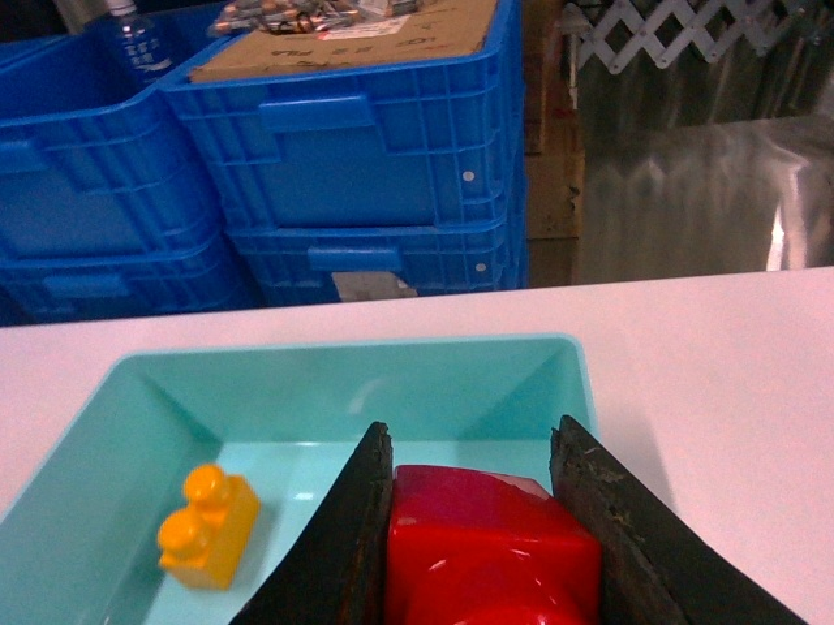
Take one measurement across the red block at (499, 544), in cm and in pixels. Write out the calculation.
Actual span ~ 3.2 cm
Edge pixels: (387, 544), (600, 544)
Span in pixels = 600 - 387 = 213 px
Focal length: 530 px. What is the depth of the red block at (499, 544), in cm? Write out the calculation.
Depth = focal length * actual span / span in pixels = 530 * 3.2 / 213 = 8.0 cm
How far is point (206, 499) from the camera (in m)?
0.32
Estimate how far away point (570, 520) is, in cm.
8.6
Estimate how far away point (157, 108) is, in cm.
49.9
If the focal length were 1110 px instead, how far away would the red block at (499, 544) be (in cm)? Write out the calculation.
Depth = focal length * actual span / span in pixels = 1110 * 3.2 / 213 = 16.7 cm
